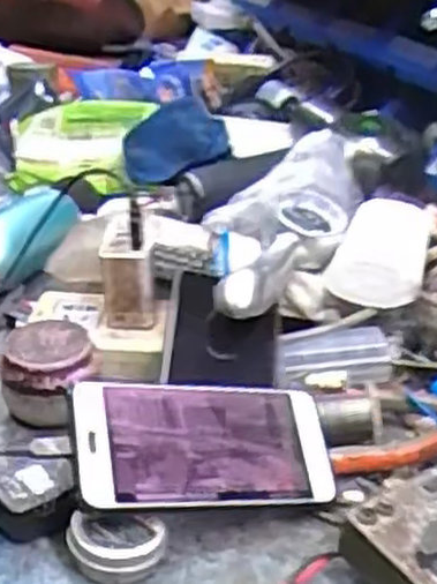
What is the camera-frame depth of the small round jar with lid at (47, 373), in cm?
57.0
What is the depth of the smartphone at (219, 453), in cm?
50.4
